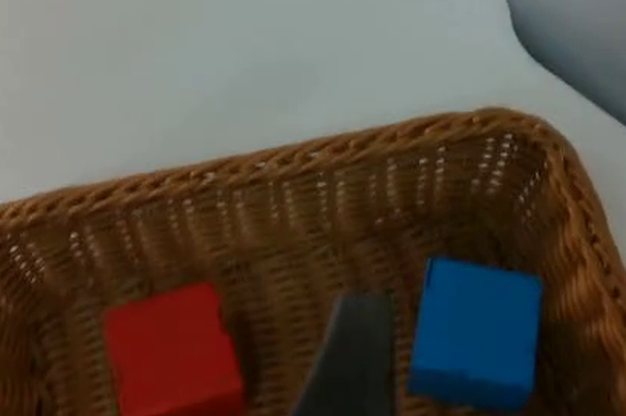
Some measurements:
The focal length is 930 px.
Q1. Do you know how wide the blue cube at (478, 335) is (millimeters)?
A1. approximately 50 mm

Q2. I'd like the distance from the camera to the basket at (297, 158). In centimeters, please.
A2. approximately 43 cm

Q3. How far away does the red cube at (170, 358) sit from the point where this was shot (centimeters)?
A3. approximately 39 cm

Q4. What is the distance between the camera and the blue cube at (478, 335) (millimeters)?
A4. approximately 393 mm

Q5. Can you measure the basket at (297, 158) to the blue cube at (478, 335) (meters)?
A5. approximately 0.11 m

